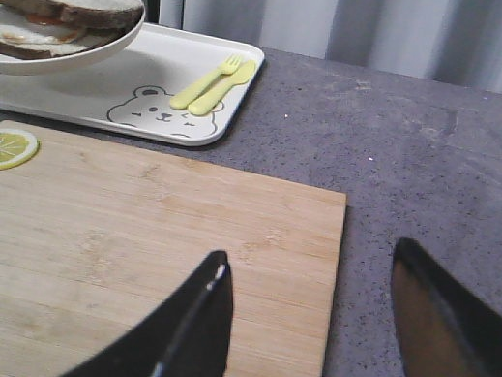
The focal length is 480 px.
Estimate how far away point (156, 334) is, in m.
0.077
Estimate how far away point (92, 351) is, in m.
0.280
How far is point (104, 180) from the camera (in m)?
0.400
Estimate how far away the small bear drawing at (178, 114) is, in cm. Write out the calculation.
Actual size ≈ 10.3 cm
Edge pixels: (124, 101), (215, 123)
Size in pixels = √((215 - 124)² + (123 - 101)²) = 94 px
Distance = focal length · actual size / size in pixels = 480 · 10.3 / 94 = 52.6 cm
